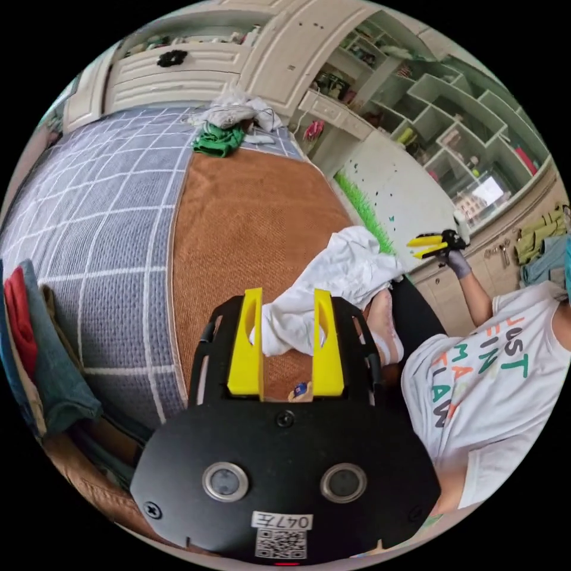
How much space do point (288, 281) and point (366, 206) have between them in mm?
1918

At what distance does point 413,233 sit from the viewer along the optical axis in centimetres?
136.2

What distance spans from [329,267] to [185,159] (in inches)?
30.69

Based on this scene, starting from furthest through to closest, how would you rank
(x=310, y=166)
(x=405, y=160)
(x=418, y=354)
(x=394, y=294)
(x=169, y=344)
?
(x=405, y=160)
(x=310, y=166)
(x=394, y=294)
(x=418, y=354)
(x=169, y=344)

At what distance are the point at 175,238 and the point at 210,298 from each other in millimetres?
211

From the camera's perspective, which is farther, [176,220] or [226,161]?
[226,161]

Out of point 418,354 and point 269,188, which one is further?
point 269,188

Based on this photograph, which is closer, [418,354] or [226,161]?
[418,354]

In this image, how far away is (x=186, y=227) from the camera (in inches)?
16.44

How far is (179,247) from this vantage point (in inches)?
15.27

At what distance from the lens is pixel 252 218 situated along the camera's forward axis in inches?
20.71

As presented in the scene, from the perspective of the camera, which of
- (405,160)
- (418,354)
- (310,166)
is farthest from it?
(405,160)

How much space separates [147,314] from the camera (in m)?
0.296

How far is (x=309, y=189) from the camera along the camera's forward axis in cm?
75.3

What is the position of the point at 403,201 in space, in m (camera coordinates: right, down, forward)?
(1.230, -0.952, 1.382)

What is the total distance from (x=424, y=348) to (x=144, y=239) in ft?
2.988

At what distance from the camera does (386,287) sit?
53.8cm

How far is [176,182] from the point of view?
0.460 meters

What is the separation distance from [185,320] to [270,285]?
235mm

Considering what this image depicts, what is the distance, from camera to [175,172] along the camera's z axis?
1.562 ft

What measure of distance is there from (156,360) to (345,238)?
0.658 metres

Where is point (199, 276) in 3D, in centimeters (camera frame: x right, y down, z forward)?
(-22.1, -3.6, 38.3)

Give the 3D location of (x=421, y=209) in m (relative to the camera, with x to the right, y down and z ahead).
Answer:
(1.337, -0.818, 1.240)
